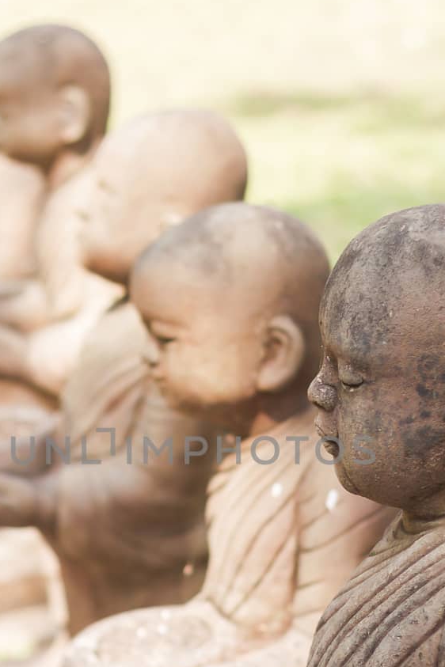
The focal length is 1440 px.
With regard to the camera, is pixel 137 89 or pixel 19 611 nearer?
pixel 19 611

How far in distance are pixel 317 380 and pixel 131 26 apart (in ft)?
33.3

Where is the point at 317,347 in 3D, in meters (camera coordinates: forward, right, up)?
(2.36, 0.15, -0.02)

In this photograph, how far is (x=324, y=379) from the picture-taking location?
1.71 metres

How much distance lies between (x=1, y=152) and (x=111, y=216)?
1.39 m

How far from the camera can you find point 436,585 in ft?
5.22

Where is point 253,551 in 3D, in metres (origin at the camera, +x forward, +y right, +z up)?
(2.31, 0.05, -0.35)

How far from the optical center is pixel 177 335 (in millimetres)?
2307

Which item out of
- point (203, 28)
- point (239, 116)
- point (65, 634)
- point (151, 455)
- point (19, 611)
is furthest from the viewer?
point (203, 28)

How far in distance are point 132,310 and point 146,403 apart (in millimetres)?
286

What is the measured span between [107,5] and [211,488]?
10.1 metres

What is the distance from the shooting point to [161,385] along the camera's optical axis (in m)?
2.38

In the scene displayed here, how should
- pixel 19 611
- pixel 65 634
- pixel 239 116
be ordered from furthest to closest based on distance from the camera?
pixel 239 116, pixel 19 611, pixel 65 634

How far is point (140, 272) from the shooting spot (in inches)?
92.4

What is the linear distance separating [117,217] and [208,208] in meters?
0.50

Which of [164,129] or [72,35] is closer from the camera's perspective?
[164,129]

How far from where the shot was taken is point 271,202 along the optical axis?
742 centimetres

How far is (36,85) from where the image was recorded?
374cm

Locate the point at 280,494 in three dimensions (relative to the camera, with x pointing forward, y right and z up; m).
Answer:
(2.33, 0.09, -0.26)

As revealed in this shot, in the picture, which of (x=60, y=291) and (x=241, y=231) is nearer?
(x=241, y=231)

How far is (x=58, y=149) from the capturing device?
3.87 metres

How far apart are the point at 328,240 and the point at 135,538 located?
4.05 meters

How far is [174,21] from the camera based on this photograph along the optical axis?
11.8m
